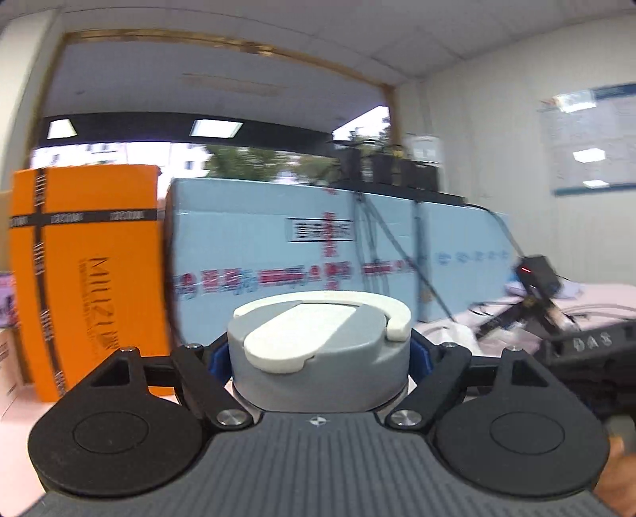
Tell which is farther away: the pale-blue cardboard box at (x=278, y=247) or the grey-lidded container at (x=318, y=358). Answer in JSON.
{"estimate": "pale-blue cardboard box"}
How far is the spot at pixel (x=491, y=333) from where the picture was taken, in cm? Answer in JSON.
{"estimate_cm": 47.6}
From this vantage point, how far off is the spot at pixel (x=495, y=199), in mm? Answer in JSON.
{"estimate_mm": 2115}
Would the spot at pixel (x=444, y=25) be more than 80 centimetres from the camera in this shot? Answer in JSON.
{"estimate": true}
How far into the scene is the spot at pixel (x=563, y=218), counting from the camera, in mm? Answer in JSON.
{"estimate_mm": 1609}
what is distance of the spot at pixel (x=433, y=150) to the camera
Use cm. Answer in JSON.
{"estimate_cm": 213.3}
